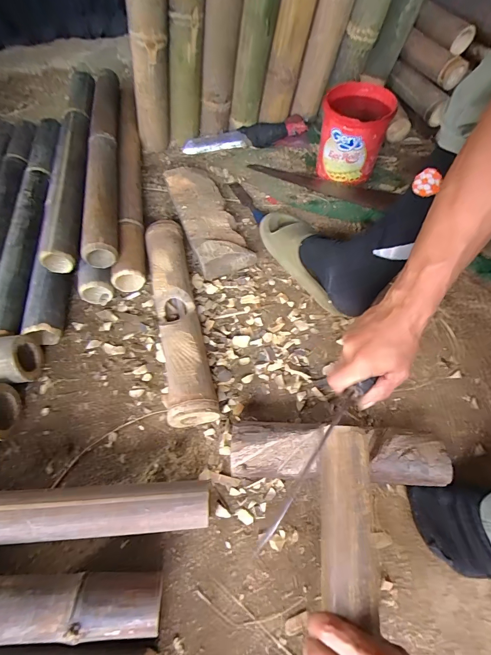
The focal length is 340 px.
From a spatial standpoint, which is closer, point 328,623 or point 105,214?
point 328,623

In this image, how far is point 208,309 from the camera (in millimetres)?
623

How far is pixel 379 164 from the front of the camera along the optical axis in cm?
81.5

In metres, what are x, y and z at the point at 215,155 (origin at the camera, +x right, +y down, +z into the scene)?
(-0.075, -0.434, 0.847)

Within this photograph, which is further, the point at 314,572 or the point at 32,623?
the point at 314,572

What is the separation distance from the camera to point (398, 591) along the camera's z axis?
399mm

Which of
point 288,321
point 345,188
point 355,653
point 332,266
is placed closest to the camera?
point 355,653

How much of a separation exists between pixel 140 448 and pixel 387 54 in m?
0.999

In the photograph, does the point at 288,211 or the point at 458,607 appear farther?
the point at 288,211

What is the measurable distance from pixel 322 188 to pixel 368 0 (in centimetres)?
39.6

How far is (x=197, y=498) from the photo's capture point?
0.416 meters

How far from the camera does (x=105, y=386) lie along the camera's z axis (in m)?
0.554

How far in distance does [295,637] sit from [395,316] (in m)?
0.380

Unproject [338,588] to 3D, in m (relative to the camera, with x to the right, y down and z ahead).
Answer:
(0.088, 0.246, 0.317)

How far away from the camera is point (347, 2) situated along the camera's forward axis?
0.723 m

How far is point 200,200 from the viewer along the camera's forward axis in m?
0.699

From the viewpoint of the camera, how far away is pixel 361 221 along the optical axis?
2.292 feet

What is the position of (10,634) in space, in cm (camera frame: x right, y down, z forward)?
(-23.3, 30.5, 33.4)

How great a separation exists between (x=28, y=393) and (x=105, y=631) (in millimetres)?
352

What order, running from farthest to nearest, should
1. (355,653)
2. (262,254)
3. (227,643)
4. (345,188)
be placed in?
(345,188) → (262,254) → (227,643) → (355,653)

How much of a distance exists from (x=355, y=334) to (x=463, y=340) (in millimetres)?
286

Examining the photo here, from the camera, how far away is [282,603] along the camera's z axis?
1.309 feet

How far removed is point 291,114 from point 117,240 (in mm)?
610
